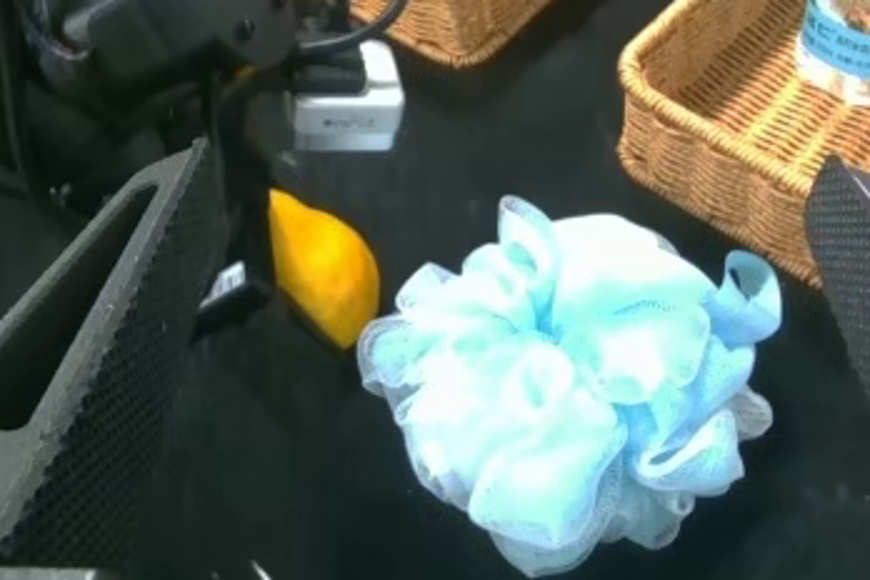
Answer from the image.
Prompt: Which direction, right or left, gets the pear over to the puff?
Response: right

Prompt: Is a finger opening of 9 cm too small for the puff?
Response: yes

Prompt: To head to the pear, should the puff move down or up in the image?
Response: up

